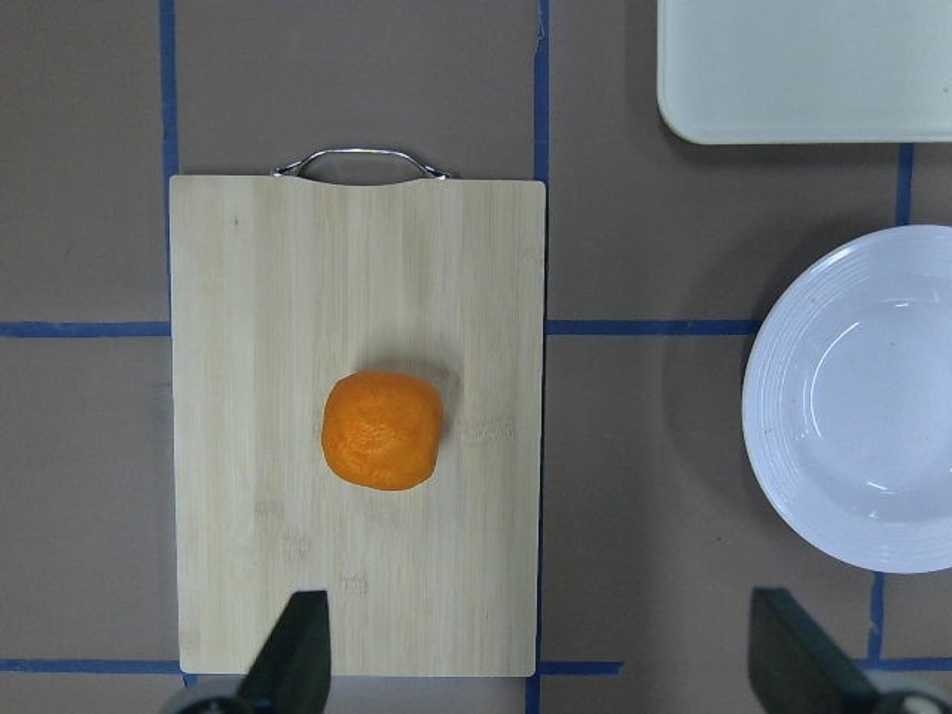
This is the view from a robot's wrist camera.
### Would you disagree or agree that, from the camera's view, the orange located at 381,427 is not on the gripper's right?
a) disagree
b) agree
b

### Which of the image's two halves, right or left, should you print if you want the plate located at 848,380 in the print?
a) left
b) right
b

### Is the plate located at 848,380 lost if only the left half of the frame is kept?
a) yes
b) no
a

